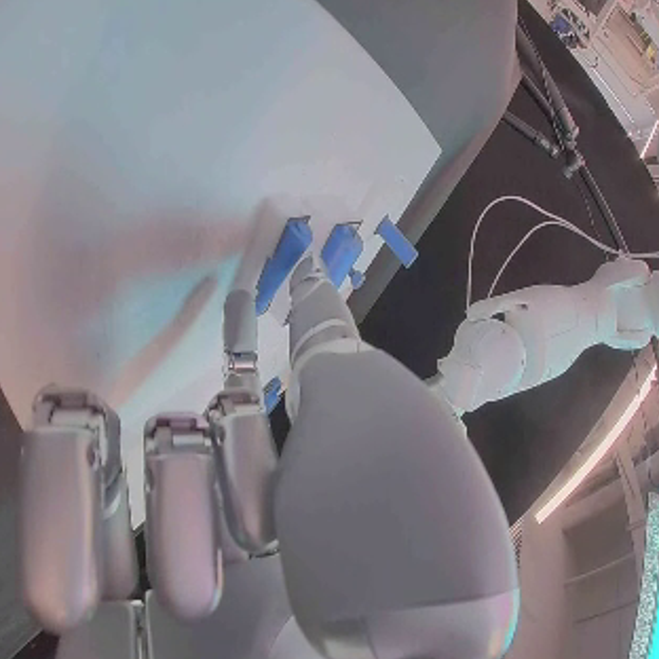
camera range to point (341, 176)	0.156 metres
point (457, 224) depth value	0.674 metres
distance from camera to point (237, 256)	0.125 metres
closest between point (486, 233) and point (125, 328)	point (125, 328)
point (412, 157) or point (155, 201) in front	point (155, 201)
